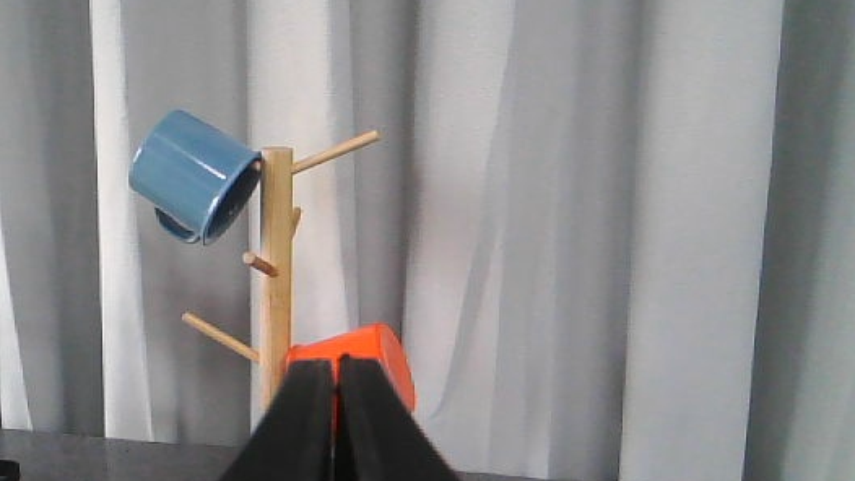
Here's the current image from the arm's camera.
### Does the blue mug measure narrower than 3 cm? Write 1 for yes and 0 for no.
0

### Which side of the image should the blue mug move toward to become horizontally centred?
Right

